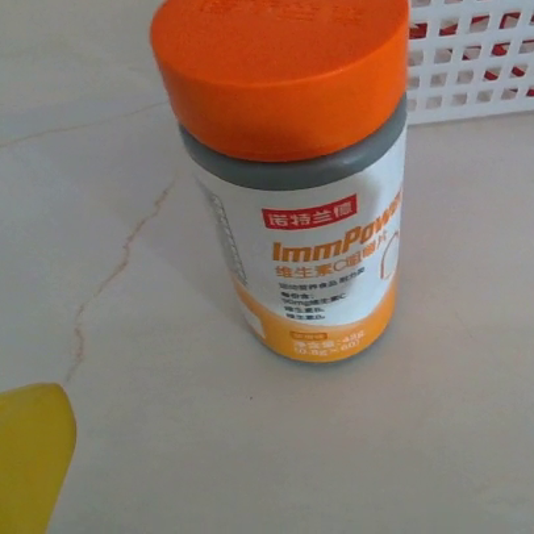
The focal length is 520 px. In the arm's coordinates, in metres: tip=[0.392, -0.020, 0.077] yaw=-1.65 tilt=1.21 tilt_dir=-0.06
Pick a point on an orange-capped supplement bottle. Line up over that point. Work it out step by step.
Orange-capped supplement bottle: pixel (295, 166)
Going straight down, the gripper lands at: (342, 505)
Error right in the picture: about -0.005 m
Error up in the picture: about 0.036 m
Picture right, in the arm's axes = (cos(yaw), sin(yaw)) = (cos(-1.65), sin(-1.65)) = (-0.079, -0.997)
Picture up, in the arm's axes = (-sin(yaw), cos(yaw)) = (0.997, -0.079)
Move = error right * picture right + error up * picture up = -0.005 * (-0.079, -0.997) + 0.036 * (0.997, -0.079) = (0.036, 0.002) m
Goal = tip + move = (0.392, -0.020) + (0.036, 0.002) = (0.428, -0.018) m
Length of the move = sqrt(0.036^2 + 0.002^2) = 0.036 m
Lined up before moving (within 0.02 m)? 0.036 >= 0.02, so no
